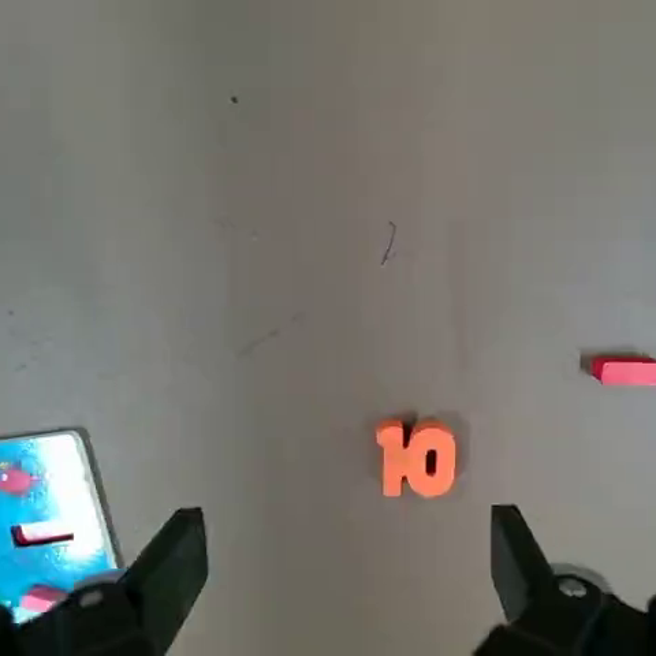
**Question:** Suppose I mirror this picture across its vertical axis. Would the red block at (630, 372) then appear on the right or left?
**Answer:** Left

**Question:** If the robot turned its wrist camera as little as possible so that the blue board at (7, 484) ended up dead centre, would it turn left or right?
**Answer:** Left

**Question:** Is a leftward sweep from the image centre the one that risks meeting the red block at (630, 372)?
**Answer:** No

